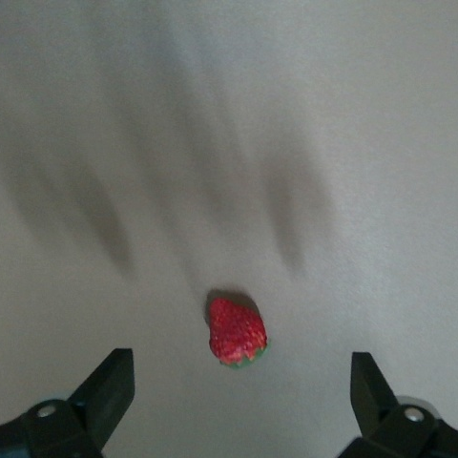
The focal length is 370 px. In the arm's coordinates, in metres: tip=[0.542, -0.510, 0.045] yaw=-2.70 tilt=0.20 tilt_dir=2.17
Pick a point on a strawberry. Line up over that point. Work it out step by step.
Strawberry: at (239, 339)
Spot straight below the gripper: (244, 335)
Offset right in the picture ≈ -0.003 m
Offset up in the picture ≈ -0.002 m
Picture right, in the arm's axes = (cos(yaw), sin(yaw)) = (cos(-2.70), sin(-2.70)) = (-0.904, -0.427)
Picture up, in the arm's axes = (-sin(yaw), cos(yaw)) = (0.427, -0.904)
Move = offset right × picture right + offset up × picture up = -0.003 × (-0.904, -0.427) + (-0.002) × (0.427, -0.904) = (0.002, 0.003) m
Target = tip + move = (0.542, -0.510) + (0.002, 0.003) = (0.544, -0.507) m
Length of the move = √(0.002² + 0.003²) = 0.004 m
Lined up before moving (within 0.02 m)? 0.004 < 0.02, so yes
